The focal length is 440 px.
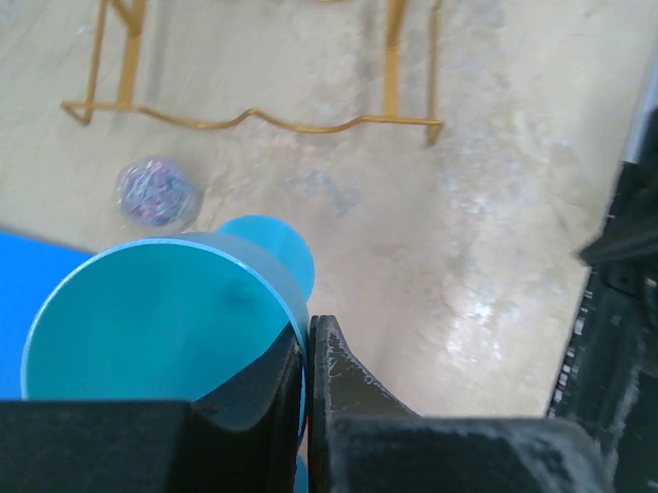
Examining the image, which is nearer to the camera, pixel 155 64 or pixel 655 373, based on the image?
pixel 655 373

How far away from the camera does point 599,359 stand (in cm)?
40.7

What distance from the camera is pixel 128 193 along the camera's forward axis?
1.225 ft

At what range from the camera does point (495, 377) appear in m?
0.41

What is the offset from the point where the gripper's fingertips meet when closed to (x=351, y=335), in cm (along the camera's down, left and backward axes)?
(5.6, -2.5, -26.1)

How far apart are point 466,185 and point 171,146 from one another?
0.29 meters

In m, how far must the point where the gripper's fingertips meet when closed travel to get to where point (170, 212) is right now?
0.28

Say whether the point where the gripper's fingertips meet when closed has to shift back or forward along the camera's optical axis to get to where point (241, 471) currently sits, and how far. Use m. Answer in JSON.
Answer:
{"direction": "back", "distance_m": 0.097}

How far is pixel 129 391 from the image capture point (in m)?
0.15

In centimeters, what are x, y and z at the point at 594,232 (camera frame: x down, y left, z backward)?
(-1.4, -26.5, -43.0)

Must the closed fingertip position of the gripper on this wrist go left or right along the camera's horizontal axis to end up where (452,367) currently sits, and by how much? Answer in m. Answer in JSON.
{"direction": "right", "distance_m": 0.120}

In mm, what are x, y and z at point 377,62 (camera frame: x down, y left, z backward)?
(-188, -50, -450)

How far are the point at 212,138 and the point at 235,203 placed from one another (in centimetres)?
7.0

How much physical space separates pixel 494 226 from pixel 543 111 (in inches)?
5.30

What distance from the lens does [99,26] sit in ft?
1.47

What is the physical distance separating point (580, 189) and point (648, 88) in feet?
0.45

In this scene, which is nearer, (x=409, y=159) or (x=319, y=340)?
(x=319, y=340)

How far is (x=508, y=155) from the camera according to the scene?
439 millimetres

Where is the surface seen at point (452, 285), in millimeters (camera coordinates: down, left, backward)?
(37, -118, -418)

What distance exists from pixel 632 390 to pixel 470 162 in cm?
26.3

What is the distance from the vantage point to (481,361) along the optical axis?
1.339 ft

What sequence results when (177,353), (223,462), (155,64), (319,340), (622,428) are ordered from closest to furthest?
(223,462) → (319,340) → (177,353) → (622,428) → (155,64)

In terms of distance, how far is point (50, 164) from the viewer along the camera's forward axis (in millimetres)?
425

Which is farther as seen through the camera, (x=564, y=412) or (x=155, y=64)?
(x=155, y=64)

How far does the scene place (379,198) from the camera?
42.9 centimetres

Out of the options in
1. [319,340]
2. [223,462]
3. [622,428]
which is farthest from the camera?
[622,428]

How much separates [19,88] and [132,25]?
0.14 meters
